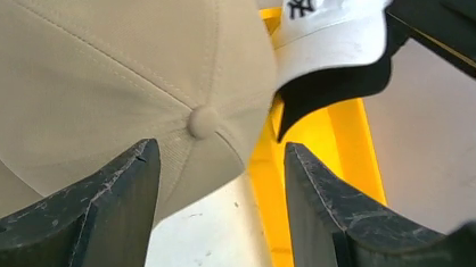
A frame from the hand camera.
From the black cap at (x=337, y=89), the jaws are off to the left as seen in the photo.
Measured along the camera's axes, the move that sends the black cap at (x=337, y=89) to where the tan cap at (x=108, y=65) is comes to 7 inches left, 0 inches up and 11 inches back.
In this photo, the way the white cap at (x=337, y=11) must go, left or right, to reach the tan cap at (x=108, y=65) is left.
